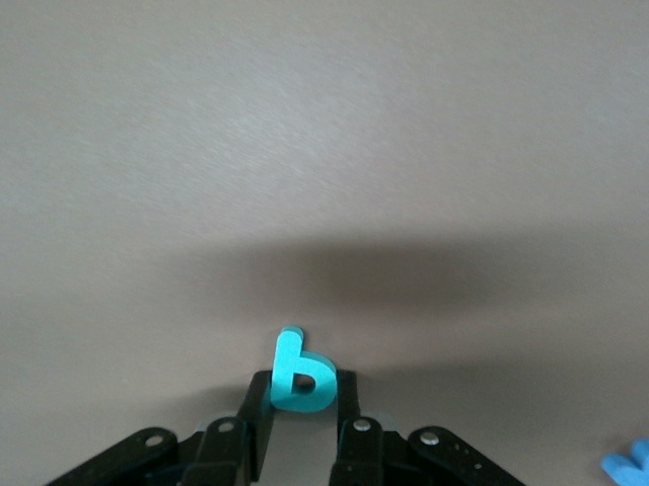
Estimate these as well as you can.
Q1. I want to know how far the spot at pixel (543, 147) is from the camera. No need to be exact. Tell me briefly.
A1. It's about 144 millimeters away.

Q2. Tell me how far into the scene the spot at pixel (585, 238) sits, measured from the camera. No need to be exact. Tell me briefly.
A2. That's 148 millimeters.

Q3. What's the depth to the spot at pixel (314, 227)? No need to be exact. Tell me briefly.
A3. 150 millimeters or so.

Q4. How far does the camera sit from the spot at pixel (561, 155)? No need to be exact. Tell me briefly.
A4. Roughly 144 millimeters from the viewpoint.

